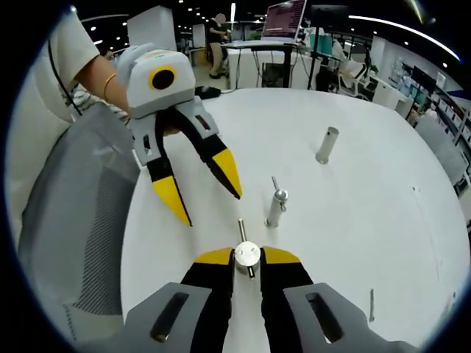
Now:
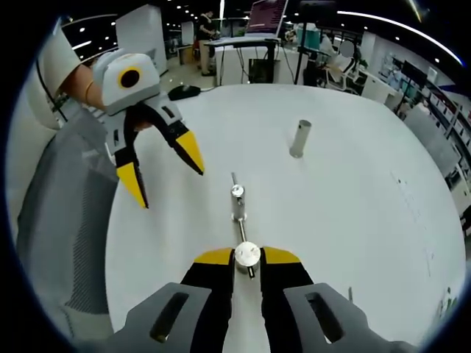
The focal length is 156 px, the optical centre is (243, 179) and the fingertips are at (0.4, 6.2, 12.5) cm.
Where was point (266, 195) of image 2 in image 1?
[297, 200]
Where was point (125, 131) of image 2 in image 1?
[157, 138]
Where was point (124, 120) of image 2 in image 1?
[154, 126]
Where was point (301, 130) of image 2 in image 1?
[329, 137]
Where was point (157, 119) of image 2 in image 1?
[190, 129]
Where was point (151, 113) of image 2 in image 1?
[183, 121]
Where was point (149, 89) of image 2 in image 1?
[183, 93]
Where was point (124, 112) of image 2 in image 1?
[154, 116]
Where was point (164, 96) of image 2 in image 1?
[198, 103]
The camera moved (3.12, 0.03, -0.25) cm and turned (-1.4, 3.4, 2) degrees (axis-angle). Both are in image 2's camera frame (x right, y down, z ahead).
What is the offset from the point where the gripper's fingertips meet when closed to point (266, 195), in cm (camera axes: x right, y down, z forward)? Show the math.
Same point in image 1: (297, 200)
Lens distortion: too large to triangulate
Depth by eye: about 21.1 cm
Right of the camera = (x - centre x) * depth / focal length = (266 - 243) * 21.1 / 156 = 3.1 cm
Down from the camera = (y - centre y) * depth / focal length = (195 - 179) * 21.1 / 156 = 2.2 cm
Offset = (right, down, depth) - fingertips = (3.1, 2.2, 21.1) - (0.4, 6.2, 12.5) = (2.7, -4.0, 8.6) cm
Would closing now pinch that exact spot? no
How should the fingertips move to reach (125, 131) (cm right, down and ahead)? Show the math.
Same point in image 1: (157, 138)
Lens distortion: too large to triangulate
Depth by eye: about 13.4 cm
Right of the camera: about -13.4 cm
Down from the camera: about -5.5 cm
Offset = (right, down, depth) - fingertips = (-13.4, -5.5, 13.4) - (0.4, 6.2, 12.5) = (-13.8, -11.7, 0.9) cm
Would closing now pinch that exact spot? no
